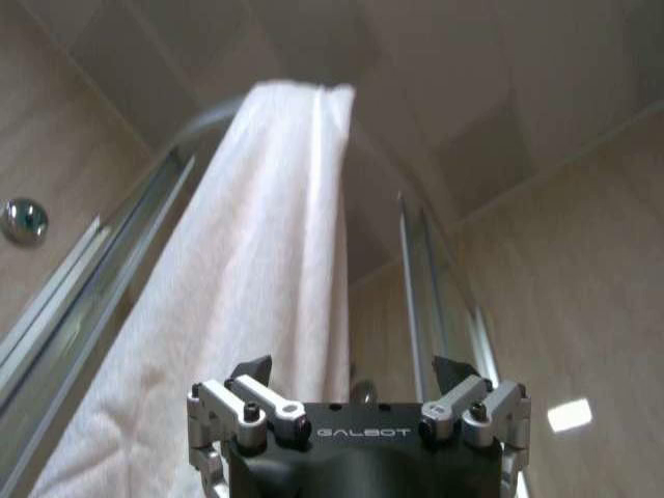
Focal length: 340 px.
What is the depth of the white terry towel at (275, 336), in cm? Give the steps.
Actual span ~ 22.6 cm
Endpoints: (154, 270), (348, 376)
Span in the image = sqrt((348 - 154)**2 + (376 - 270)**2) = 221 px
Depth = focal length * actual span / span in the image = 340 * 22.6 / 221 = 34.8 cm
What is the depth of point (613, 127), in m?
1.12
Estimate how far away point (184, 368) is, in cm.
29.6
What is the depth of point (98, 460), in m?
0.23
